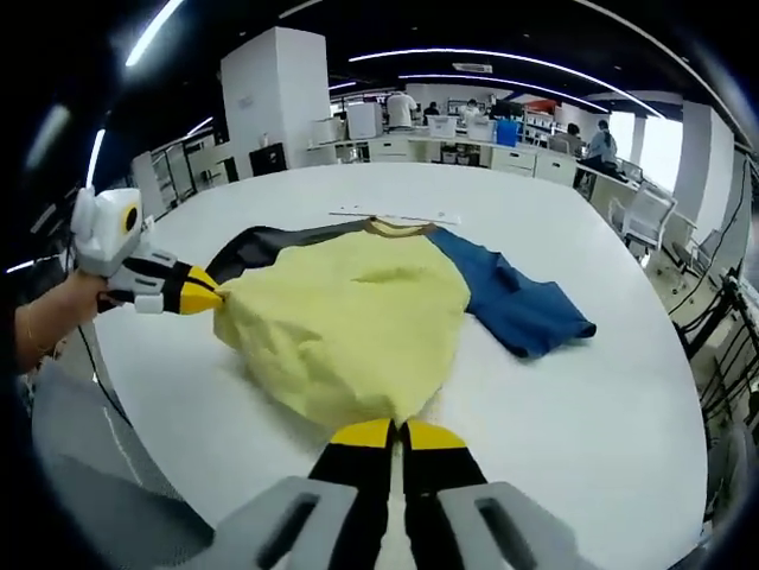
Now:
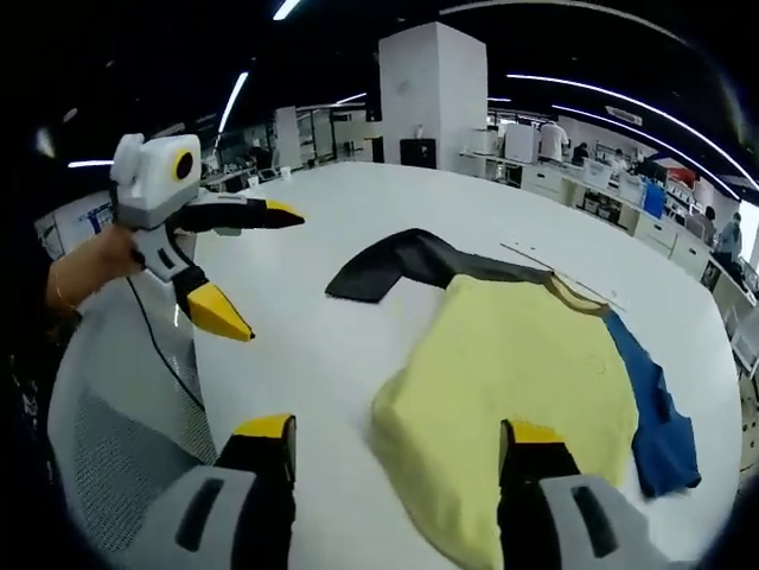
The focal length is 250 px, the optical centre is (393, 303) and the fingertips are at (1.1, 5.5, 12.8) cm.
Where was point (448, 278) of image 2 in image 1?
[276, 254]
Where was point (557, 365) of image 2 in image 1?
[377, 282]
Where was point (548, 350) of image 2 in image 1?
[367, 275]
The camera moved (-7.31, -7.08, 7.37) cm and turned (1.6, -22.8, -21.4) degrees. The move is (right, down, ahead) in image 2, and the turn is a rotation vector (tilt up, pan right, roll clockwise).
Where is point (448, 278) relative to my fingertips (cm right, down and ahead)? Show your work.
Same point in image 1: (276, 254)
Lens distortion: too large to triangulate
Depth by eye ~ 36.1 cm
Right of the camera ~ 8.2 cm
Down from the camera ~ -3.7 cm
Offset = (right, down, depth) - fingertips = (8.2, -3.7, 36.1) - (1.1, 5.5, 12.8) = (7.1, -9.2, 23.3) cm
Would closing now pinch that exact spot? no
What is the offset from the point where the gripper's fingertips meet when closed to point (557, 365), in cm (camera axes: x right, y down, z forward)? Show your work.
Same point in image 1: (377, 282)
Lens distortion: too large to triangulate
Depth by eye ~ 23.6 cm
Right of the camera ~ 18.9 cm
Down from the camera ~ 7.0 cm
Offset = (right, down, depth) - fingertips = (18.9, 7.0, 23.6) - (1.1, 5.5, 12.8) = (17.8, 1.5, 10.8) cm
Would closing now pinch that exact spot? no
